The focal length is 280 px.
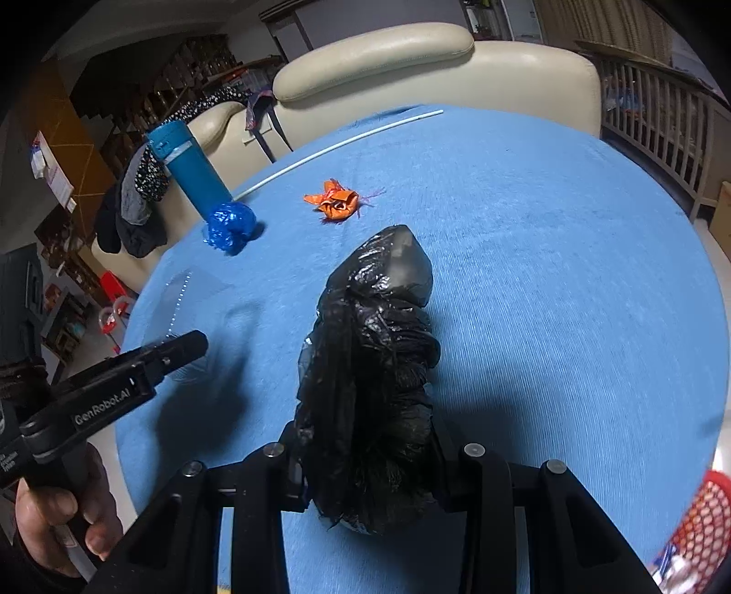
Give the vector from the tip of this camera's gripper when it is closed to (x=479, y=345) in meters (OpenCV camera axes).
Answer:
(0.065, -0.022, 0.030)

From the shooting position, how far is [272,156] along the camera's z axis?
0.68 m

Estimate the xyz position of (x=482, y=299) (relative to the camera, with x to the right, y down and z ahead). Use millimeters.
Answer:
(76, -15, 178)

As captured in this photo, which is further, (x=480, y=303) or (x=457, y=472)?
(x=480, y=303)

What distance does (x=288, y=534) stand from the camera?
0.12 meters

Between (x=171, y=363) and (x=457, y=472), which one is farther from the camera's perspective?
(x=171, y=363)

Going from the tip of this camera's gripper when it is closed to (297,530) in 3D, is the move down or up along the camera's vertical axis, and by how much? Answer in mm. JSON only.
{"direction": "down", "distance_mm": 82}

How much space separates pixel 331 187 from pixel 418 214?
109mm

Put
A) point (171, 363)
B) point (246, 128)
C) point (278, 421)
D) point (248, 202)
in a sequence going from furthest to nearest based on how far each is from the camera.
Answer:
1. point (246, 128)
2. point (248, 202)
3. point (278, 421)
4. point (171, 363)

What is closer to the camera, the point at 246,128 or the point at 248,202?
the point at 248,202

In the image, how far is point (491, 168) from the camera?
0.28m

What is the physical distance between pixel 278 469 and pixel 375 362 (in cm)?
4.1

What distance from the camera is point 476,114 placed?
43.4 cm

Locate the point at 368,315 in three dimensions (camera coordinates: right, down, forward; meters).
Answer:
(0.000, -0.002, 0.085)

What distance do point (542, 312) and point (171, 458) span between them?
30.8cm

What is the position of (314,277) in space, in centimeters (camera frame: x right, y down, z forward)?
(-4.9, -4.0, 24.8)

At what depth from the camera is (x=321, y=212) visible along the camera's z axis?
0.32 meters

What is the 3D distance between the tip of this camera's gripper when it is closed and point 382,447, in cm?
5.2

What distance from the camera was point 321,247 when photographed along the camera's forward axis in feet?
0.90

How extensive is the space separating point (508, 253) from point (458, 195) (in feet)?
0.34

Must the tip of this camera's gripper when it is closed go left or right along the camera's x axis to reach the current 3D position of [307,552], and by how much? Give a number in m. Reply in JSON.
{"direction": "left", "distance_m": 0.035}

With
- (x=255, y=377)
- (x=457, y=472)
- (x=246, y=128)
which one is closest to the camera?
(x=457, y=472)

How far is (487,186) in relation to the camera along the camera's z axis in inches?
10.10

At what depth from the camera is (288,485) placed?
62 millimetres

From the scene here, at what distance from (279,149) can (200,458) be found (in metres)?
0.78

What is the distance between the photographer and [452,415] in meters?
0.14

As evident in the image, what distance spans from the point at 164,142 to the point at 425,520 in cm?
50.4
